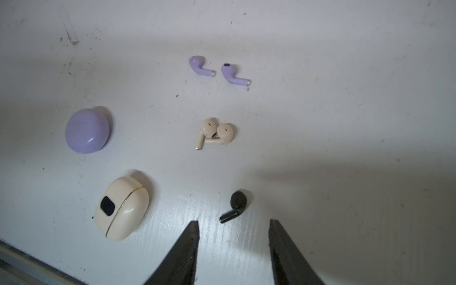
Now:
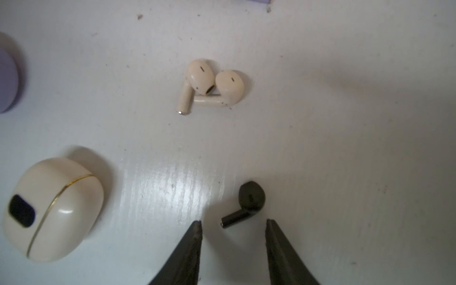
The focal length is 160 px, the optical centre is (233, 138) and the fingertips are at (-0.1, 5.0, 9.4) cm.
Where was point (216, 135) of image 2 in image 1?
[217, 162]
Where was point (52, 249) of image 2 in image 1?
[119, 232]
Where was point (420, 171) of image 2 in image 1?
[351, 185]
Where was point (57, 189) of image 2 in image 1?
[127, 194]
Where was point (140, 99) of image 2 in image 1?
[174, 141]
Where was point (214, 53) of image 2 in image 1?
[217, 114]
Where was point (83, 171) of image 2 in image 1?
[139, 184]
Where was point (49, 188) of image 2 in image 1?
[122, 193]
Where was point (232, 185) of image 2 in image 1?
[227, 194]
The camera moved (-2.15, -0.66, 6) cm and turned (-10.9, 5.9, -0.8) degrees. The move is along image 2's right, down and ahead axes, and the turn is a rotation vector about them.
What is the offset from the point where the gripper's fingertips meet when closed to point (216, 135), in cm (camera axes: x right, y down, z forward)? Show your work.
Match in image 1: (217, 162)
Lens distortion: small
Corrected for the turn = (217, 162) rotated by (10.9, -5.9, 0.8) degrees = (200, 131)
Parallax in x = 200 - 216 = -16 px
Pixels from centre = 200 - 233 = -33 px
Depth = (focal length × move right - pixels from centre × move ahead) / parallax = (160 × (-2.15) - (-33) × 6) / (-16) = (-344 - (-198)) / (-16) = -146 / (-16) = 9.1 cm
Right of the camera = (x - centre x) × depth / focal length = (216 - 233) × 9.1 / 160 = -1.0 cm
Down from the camera = (y - centre y) × depth / focal length = (135 - 138) × 9.1 / 160 = -0.2 cm
Offset = (right, down, depth) - fingertips = (-1.0, -0.2, 9.1) - (-0.1, 5.0, 9.4) = (-0.9, -5.2, -0.3) cm
Is that point where the fingertips would close? no
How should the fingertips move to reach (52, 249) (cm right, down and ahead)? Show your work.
Match in image 1: (119, 232)
Lens distortion: small
Corrected for the turn = (119, 232) rotated by (10.9, -5.9, 0.8) degrees = (103, 199)
Parallax in x = 103 - 52 = 51 px
Pixels from centre = 103 - 233 = -130 px
Depth = (focal length × move right - pixels from centre × move ahead) / parallax = (160 × (-2.15) - (-130) × 6) / 51 = (-344 - (-780)) / 51 = 436 / 51 = 8.5 cm
Right of the camera ≈ -9.6 cm
Down from the camera ≈ 5.6 cm
Offset = (right, down, depth) - fingertips = (-9.6, 5.6, 8.5) - (-0.1, 5.0, 9.4) = (-9.5, 0.6, -0.9) cm
Is that point where the fingertips would close? no
